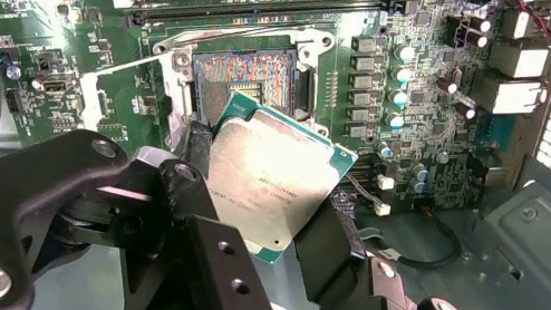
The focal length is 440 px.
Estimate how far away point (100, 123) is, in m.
0.273
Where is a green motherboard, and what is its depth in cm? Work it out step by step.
Pixel: (131, 39)
Opposite edges: (5, 75), (472, 75)
Apparent span = 472 − 5 = 467 px
True span ≈ 27.6 cm
Depth = focal length × true span ÷ apparent span = 440 × 27.6 ÷ 467 = 26.0 cm
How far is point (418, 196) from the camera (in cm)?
30.5
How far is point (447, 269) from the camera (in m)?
0.262
